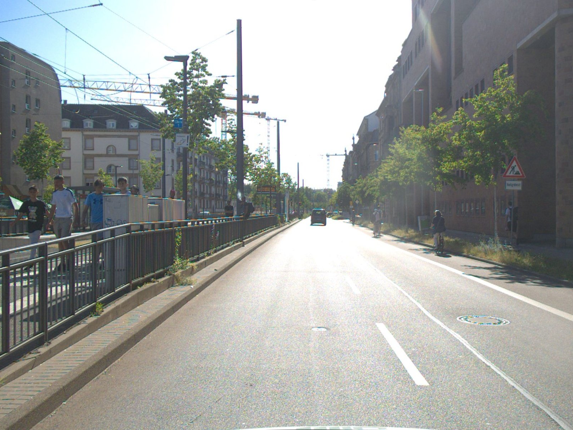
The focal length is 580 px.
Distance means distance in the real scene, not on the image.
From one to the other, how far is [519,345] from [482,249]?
14123 mm

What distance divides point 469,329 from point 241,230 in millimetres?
16044

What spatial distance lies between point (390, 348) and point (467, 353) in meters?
0.89

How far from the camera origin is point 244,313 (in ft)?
29.4

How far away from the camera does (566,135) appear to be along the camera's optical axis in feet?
70.9

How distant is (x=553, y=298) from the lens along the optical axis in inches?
429

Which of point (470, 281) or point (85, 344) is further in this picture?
point (470, 281)

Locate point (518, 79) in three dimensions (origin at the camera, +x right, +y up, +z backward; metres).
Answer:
(10.58, 5.89, -25.92)

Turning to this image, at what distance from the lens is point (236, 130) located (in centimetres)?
2972

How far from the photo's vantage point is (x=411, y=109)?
6334 centimetres

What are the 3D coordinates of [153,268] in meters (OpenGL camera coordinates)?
(-2.24, -0.86, -9.87)

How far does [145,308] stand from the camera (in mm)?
8540

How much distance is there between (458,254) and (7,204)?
5004 cm

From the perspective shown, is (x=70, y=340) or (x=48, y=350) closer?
(x=48, y=350)

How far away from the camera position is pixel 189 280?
11270mm

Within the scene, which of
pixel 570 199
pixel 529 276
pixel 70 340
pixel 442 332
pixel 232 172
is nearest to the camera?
pixel 70 340

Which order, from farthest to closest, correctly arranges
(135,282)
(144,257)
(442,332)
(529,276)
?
(529,276), (144,257), (135,282), (442,332)

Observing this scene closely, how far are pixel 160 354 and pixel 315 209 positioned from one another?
59.6 meters

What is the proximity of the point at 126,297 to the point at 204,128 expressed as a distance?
372 inches

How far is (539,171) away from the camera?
25888 mm

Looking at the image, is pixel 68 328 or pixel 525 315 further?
pixel 525 315

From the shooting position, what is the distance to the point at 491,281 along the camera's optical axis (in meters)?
13.4

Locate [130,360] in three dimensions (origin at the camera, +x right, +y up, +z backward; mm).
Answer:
(-1621, -1440, -6082)
